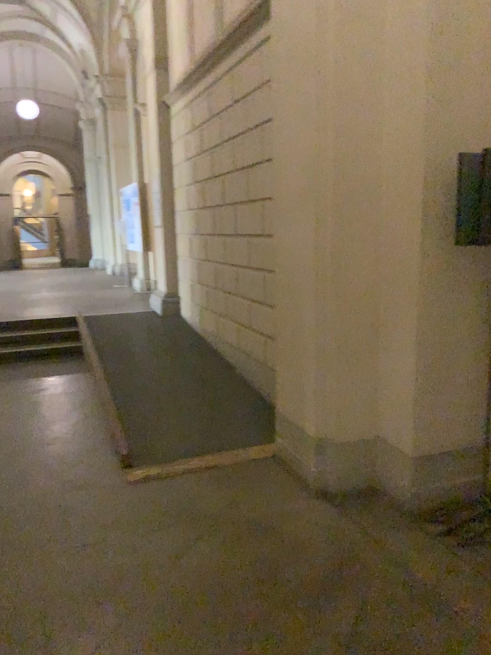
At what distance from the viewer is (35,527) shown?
2.81 metres

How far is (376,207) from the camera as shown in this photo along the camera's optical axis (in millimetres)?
2799

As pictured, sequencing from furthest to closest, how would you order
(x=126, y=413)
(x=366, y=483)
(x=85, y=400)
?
(x=85, y=400)
(x=126, y=413)
(x=366, y=483)

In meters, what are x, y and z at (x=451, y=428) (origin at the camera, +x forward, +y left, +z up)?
(2.91, -1.10, -0.54)

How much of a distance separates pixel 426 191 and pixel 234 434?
7.00ft

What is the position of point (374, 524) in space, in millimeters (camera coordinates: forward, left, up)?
(2765, -650, -993)

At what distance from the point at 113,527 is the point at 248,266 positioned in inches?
94.1

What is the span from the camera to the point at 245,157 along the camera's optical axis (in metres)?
4.30

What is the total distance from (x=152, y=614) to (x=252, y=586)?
0.43 meters

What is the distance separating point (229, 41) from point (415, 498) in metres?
3.82

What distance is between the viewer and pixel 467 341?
9.23 ft

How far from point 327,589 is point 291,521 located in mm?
531

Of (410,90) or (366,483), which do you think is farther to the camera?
(366,483)

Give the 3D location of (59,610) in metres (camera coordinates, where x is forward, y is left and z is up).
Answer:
(2.21, 0.75, -1.14)

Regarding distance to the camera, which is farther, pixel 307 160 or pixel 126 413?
pixel 126 413

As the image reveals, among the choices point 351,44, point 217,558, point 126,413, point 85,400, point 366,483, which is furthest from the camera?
point 85,400

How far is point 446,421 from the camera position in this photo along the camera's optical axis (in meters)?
2.90

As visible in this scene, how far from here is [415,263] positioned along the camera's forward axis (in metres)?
2.69

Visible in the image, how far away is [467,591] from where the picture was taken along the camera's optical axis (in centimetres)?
226

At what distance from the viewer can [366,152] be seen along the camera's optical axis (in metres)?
2.79

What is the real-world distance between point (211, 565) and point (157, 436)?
1.50 m

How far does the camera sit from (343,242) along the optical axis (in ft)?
9.51

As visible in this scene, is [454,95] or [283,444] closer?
[454,95]
